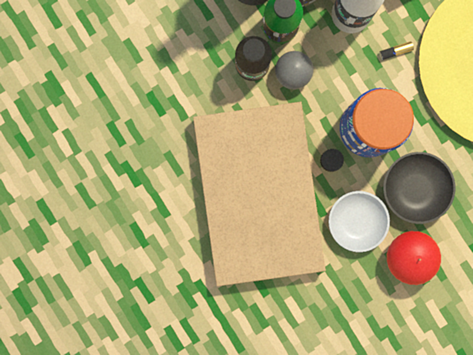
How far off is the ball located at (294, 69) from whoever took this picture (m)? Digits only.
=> 1.32
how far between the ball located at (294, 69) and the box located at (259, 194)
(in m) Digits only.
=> 0.19
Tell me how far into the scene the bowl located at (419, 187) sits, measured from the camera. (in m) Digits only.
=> 1.36
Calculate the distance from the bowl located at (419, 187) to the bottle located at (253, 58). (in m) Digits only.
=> 0.33
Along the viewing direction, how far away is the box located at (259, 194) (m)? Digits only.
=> 1.33
